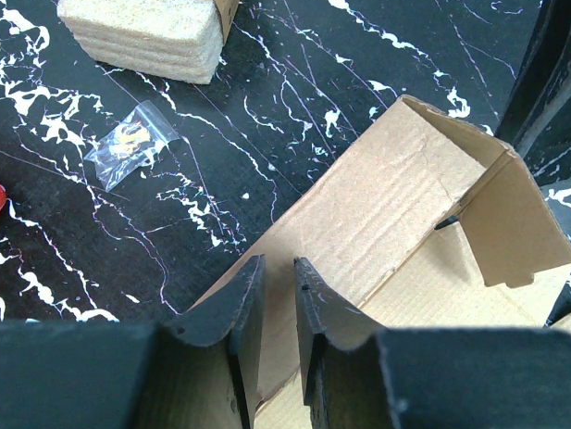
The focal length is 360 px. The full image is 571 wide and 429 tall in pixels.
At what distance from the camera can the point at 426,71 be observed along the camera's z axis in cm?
26.3

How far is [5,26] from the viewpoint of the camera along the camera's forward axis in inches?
11.15

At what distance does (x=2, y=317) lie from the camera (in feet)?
0.79

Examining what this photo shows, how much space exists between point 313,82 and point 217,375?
23.8 centimetres

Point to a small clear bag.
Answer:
[132,146]

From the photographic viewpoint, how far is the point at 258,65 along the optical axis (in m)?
0.27

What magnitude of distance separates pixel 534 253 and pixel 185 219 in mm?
203

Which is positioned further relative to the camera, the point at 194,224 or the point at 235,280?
the point at 194,224

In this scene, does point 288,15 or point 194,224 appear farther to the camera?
point 288,15

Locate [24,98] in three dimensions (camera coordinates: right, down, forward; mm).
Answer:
(-198, -88, 271)

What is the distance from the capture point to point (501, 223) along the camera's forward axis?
0.18 metres

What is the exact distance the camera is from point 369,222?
0.15 metres

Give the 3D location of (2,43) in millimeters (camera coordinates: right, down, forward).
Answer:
(-222, -134, 280)

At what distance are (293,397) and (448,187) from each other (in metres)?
0.16

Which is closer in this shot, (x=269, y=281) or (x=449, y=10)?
(x=269, y=281)

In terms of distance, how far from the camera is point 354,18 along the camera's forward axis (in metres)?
0.27

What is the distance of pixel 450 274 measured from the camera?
0.23 meters

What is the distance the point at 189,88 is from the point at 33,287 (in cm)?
17.7
